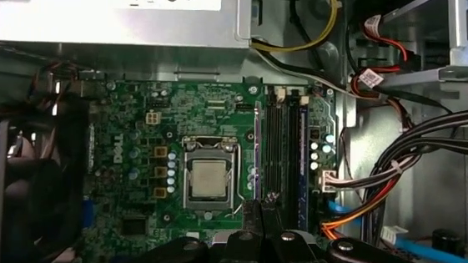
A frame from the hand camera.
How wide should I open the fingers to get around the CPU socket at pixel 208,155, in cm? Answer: 4.4 centimetres
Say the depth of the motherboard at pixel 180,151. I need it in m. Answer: 0.305 metres
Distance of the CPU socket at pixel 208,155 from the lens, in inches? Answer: 11.9 inches
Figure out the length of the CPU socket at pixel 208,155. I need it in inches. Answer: 2.6 inches
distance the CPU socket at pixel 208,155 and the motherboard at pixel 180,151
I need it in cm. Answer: 2.7 centimetres
